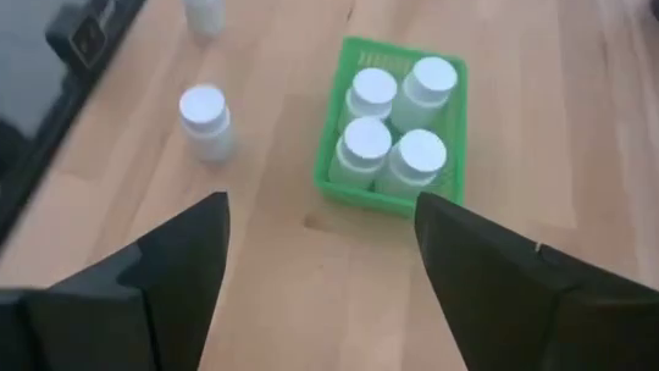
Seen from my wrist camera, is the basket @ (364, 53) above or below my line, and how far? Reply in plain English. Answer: Roughly 1.1 centimeters up.
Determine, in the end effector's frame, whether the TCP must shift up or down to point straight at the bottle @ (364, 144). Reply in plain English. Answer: It's down in the gripper's frame.
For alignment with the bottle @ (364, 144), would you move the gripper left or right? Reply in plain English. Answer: Looks like right.
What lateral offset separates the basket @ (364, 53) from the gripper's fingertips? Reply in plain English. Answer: 6.4 centimeters to the right.
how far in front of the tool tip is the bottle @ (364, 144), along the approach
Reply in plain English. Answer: Estimated 18.4 centimeters.
